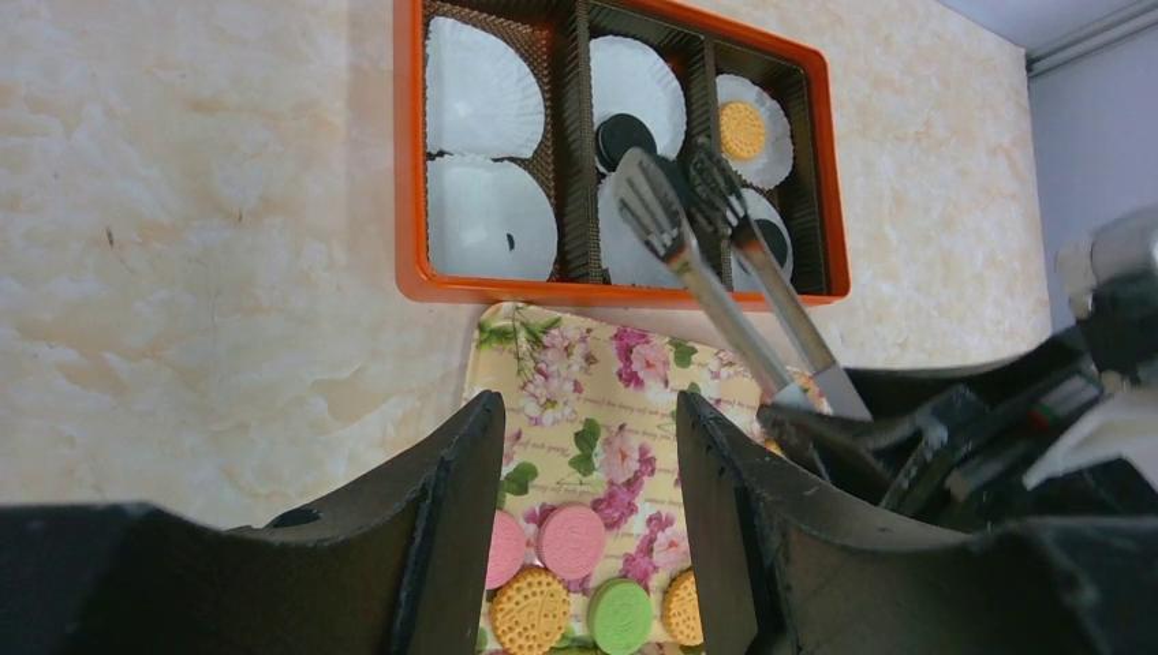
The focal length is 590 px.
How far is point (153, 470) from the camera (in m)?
0.28
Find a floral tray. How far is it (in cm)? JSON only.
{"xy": [589, 375], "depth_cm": 39.1}
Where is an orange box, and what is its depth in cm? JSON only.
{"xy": [709, 47], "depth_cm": 42.4}
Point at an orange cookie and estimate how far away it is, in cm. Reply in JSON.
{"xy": [533, 601], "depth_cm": 34.4}
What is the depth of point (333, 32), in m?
0.34
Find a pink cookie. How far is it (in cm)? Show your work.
Position in the image: (572, 532)
Edges: (552, 570), (593, 510)
Size in the image = sqrt((593 - 552)^2 + (570 - 510)^2) = 73 px
Real size: about 4.3 cm
Distance = focal length * real size / size in the image = 590 * 4.3 / 73 = 34.8 cm
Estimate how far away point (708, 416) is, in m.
0.12
